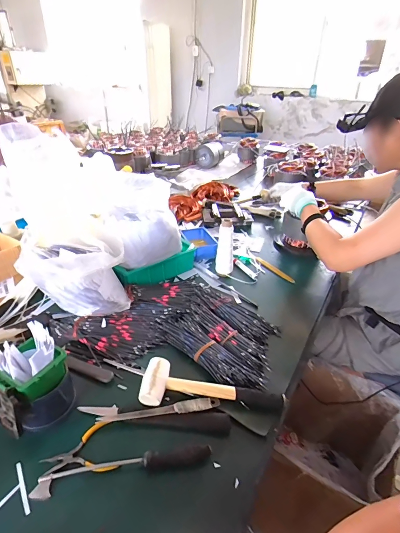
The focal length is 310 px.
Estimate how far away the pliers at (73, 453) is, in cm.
49.5
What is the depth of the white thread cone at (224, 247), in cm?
90.4
